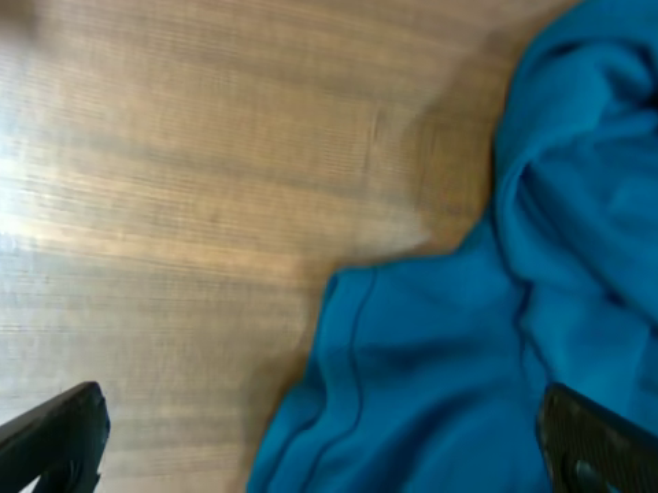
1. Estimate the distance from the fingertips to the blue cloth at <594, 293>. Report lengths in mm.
227 mm
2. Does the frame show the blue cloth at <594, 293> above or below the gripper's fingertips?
above
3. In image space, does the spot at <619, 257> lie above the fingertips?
yes
